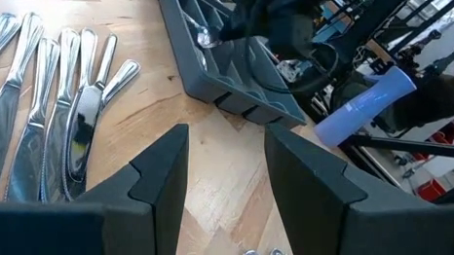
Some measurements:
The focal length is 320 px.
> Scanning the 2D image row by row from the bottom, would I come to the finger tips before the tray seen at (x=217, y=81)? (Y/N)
Y.
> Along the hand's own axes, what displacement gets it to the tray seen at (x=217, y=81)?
1.4 centimeters to the right, 7.3 centimeters down and 26.3 centimeters forward.
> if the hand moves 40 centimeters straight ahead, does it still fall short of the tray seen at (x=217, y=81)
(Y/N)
N.
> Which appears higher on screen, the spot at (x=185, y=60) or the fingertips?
The spot at (x=185, y=60).
